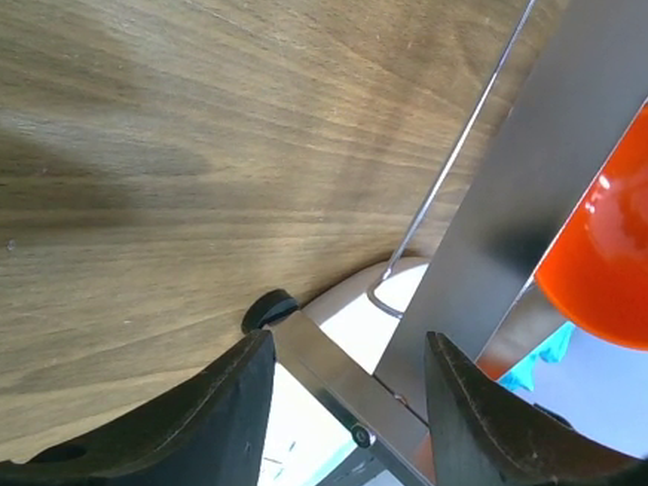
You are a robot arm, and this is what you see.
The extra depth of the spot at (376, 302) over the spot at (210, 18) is 4 inches.
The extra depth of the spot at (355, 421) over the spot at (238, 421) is 4 inches.
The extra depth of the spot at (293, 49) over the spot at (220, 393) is 2 inches.
